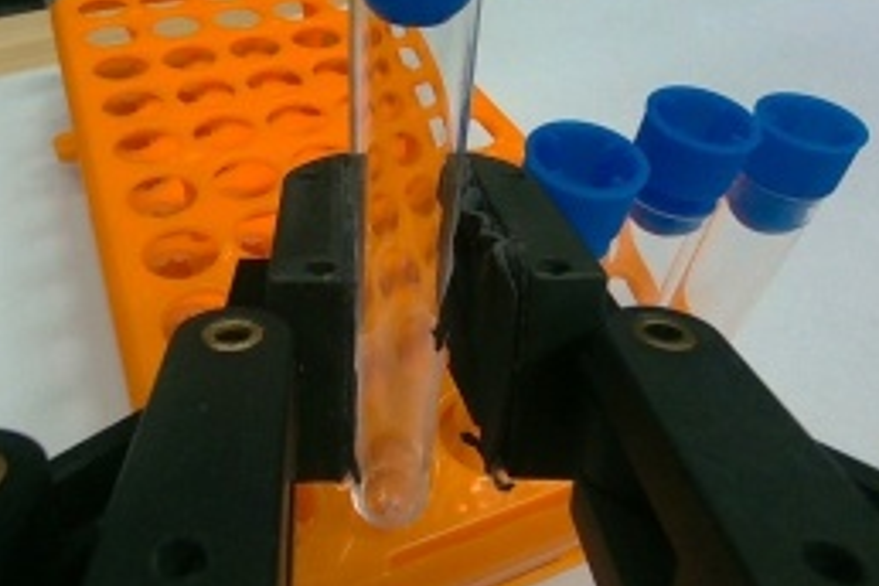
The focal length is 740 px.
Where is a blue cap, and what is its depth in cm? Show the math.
Position in the image: (587, 168)
Opposite edges: (554, 123), (625, 215)
Span in the image = √((625 - 554)² + (215 - 123)²) = 116 px
Real span ≈ 1.4 cm
Depth = focal length × real span / span in the image = 740 × 1.4 / 116 = 8.9 cm
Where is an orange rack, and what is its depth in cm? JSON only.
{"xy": [199, 49], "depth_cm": 25.3}
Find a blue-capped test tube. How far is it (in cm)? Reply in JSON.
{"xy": [812, 134], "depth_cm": 11.6}
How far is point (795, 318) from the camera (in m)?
0.23
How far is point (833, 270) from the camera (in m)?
0.25
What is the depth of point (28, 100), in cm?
30.9
